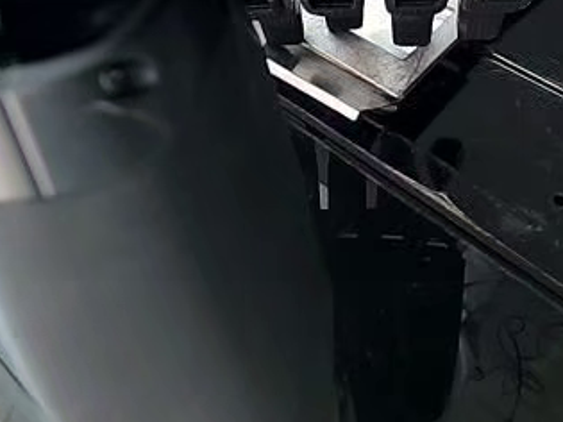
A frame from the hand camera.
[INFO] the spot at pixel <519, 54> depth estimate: 15.4 cm
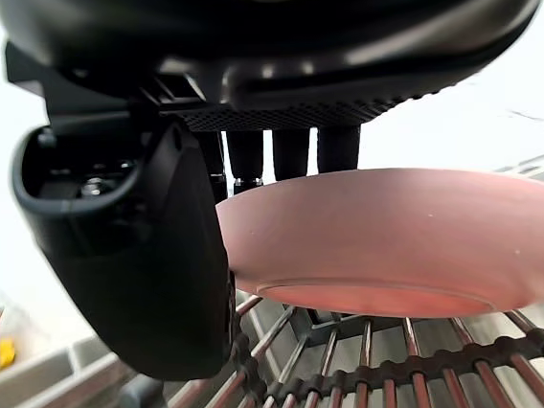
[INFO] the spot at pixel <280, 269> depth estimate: 8.7 cm
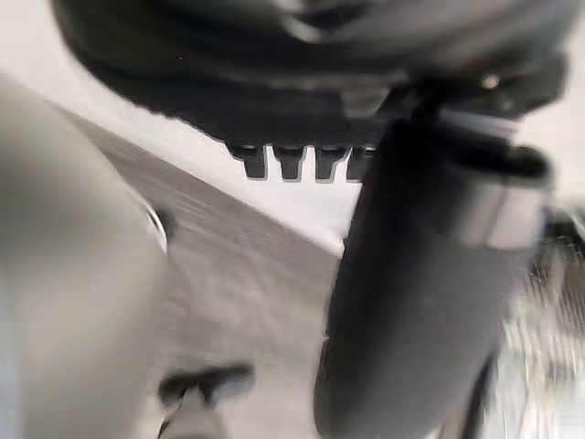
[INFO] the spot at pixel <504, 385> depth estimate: 27.1 cm
